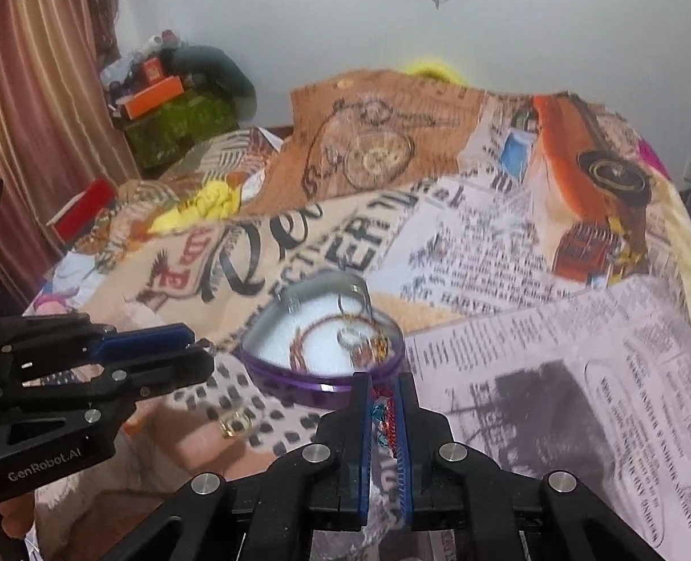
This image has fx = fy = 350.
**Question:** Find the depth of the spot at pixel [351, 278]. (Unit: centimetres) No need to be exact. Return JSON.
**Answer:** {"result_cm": 26}

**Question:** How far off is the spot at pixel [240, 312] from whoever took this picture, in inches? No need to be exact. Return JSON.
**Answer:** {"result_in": 12}

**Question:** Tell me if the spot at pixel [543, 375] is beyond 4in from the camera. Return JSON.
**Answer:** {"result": true}

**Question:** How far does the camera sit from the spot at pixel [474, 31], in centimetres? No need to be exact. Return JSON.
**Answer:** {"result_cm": 103}

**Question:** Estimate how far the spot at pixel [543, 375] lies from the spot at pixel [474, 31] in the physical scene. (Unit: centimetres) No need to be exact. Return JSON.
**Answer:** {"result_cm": 136}

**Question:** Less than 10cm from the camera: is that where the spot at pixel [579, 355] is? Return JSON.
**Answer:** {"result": false}

